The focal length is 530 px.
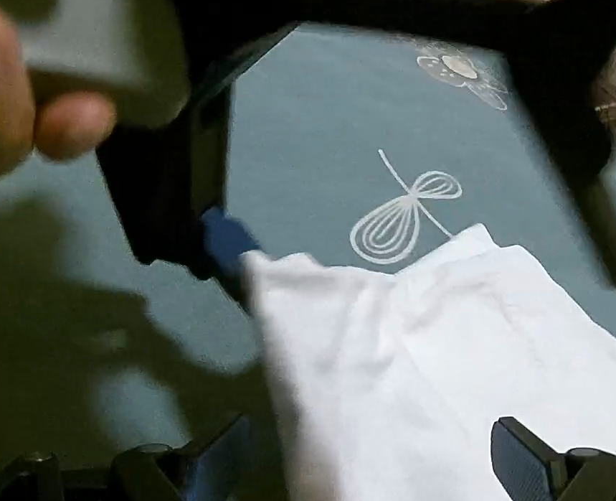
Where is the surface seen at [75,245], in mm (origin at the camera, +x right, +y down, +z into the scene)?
(-104, -4, 223)

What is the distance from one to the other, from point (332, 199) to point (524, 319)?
0.133 metres

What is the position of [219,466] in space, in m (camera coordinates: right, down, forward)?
(-0.020, 0.046, 0.109)

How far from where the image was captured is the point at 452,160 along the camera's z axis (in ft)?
1.395

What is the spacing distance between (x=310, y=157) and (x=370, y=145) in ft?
0.213

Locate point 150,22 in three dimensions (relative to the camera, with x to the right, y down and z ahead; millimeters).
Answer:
(-36, -51, 109)

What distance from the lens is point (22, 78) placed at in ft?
0.294

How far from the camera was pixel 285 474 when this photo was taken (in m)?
0.181

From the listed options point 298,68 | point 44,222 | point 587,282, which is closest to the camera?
point 44,222

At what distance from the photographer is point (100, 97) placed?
106mm

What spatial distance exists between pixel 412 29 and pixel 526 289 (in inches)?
9.32

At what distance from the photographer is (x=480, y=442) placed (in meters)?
0.207

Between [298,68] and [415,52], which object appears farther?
[415,52]

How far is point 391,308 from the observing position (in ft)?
0.804

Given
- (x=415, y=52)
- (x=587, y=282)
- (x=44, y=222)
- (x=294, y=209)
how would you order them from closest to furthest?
1. (x=44, y=222)
2. (x=294, y=209)
3. (x=587, y=282)
4. (x=415, y=52)

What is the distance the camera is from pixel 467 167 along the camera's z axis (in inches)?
16.86

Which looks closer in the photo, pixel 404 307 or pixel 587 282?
pixel 404 307

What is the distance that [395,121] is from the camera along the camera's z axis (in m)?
0.438

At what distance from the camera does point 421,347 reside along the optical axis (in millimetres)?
237

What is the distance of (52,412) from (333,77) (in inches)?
14.81

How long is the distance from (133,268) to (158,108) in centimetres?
12.3

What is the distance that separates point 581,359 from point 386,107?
274mm

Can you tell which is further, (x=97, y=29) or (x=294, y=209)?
(x=294, y=209)
